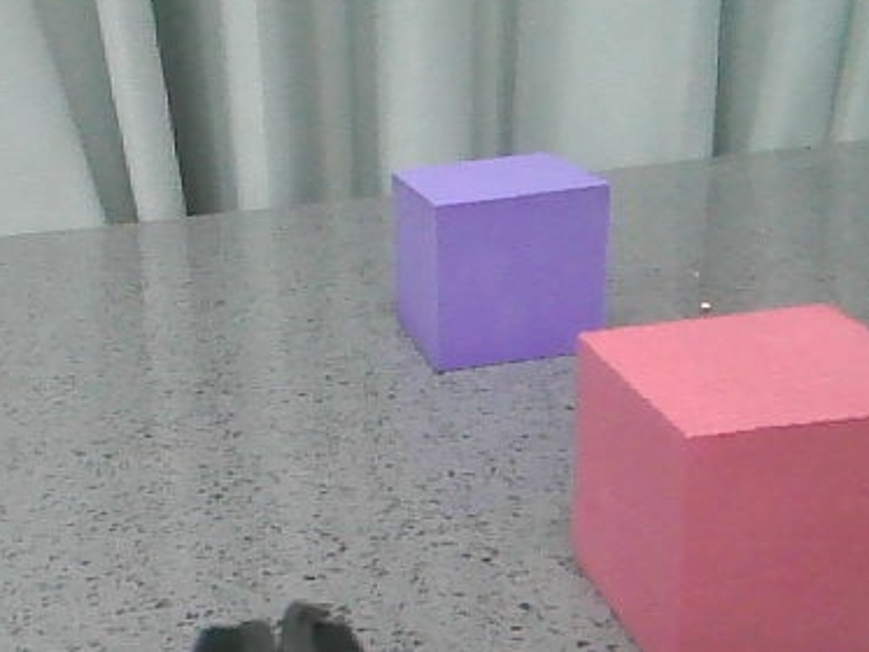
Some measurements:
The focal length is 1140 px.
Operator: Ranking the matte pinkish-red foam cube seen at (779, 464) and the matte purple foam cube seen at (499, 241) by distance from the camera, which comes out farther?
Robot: The matte purple foam cube
